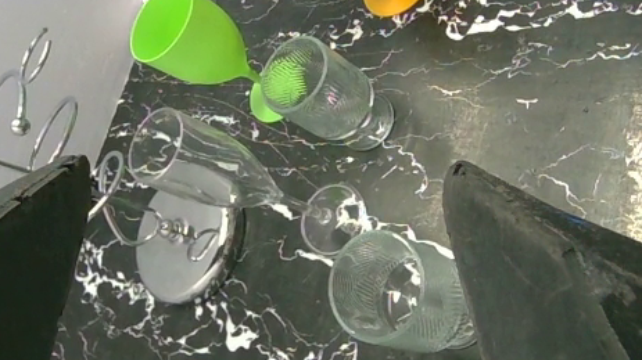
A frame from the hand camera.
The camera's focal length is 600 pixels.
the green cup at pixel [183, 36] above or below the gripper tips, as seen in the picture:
above
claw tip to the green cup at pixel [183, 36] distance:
0.378 metres
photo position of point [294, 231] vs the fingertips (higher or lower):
lower
